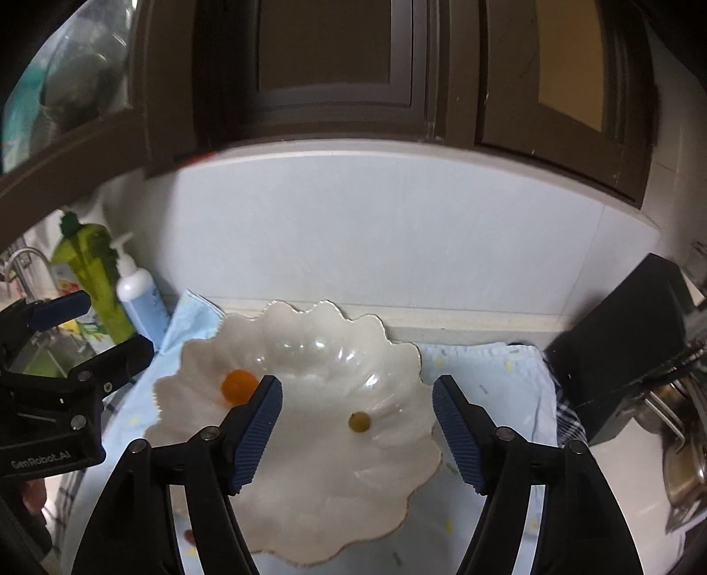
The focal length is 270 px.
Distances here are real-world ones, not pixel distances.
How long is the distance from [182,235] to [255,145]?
0.147 m

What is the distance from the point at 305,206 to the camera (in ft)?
0.882

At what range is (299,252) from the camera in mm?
304

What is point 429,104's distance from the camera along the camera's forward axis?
0.290 m

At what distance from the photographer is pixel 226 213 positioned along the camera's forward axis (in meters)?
0.275

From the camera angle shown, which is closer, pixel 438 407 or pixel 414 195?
pixel 438 407

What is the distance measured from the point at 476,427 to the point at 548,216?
0.285 metres

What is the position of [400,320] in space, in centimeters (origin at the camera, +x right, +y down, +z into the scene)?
(5.6, 2.0, 34.6)

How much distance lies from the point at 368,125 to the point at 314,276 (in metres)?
0.219

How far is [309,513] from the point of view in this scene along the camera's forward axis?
0.614ft

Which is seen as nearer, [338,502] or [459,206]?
[338,502]

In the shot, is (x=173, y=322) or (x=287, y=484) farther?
(x=173, y=322)

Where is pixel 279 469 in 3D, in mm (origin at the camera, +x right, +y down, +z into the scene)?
(-77, 162, 226)

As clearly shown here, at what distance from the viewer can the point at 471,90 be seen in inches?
8.80

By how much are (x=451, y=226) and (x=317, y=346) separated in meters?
0.207

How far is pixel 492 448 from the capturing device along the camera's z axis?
69 millimetres

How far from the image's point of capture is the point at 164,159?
0.214 m

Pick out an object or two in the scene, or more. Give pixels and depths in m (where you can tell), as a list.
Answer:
- black box (619, 345)
- light blue cloth (486, 376): 0.309 m
- orange fruit (237, 386): 0.265 m
- metal pot (680, 424)
- green dish-soap bottle (94, 274)
- white-and-blue pump bottle (137, 296): 0.276 m
